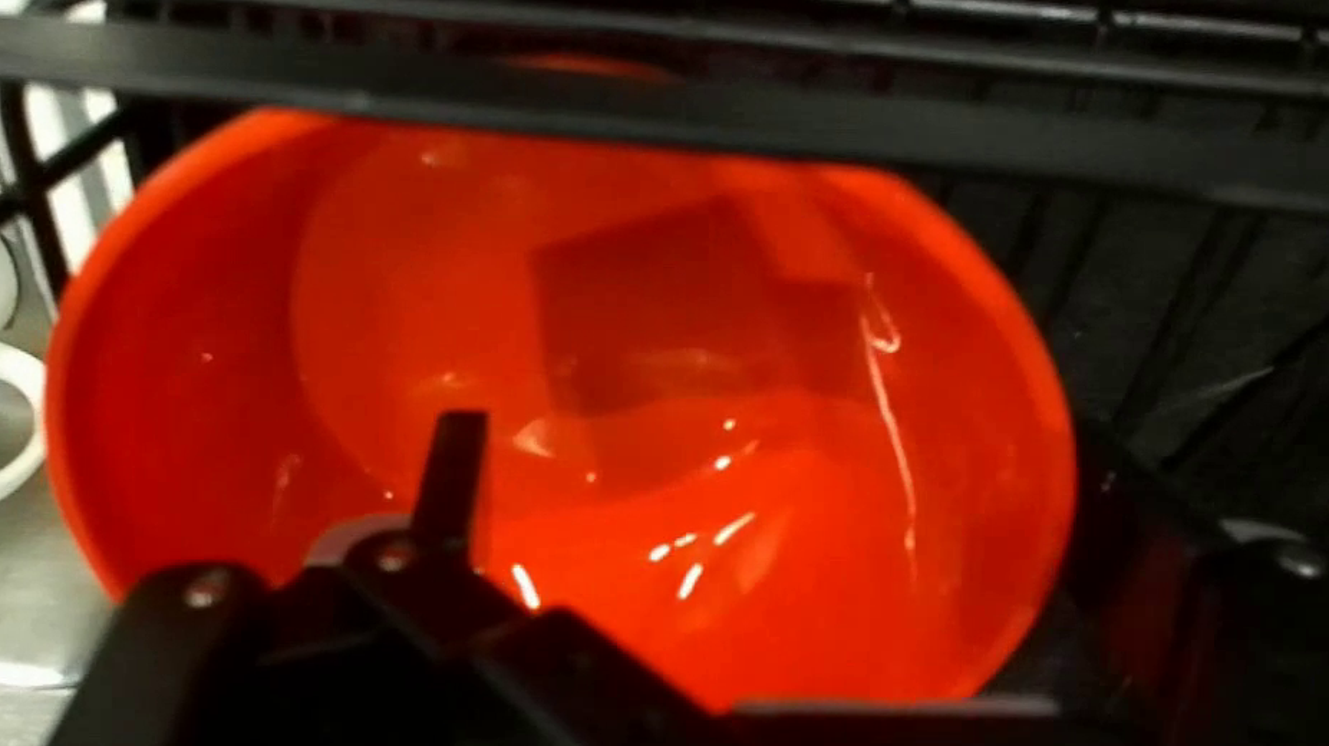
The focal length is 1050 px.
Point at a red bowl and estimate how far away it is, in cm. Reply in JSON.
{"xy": [571, 385], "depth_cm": 19.1}
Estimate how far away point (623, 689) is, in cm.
8.7
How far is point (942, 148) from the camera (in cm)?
8.1
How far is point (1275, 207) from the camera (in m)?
0.08
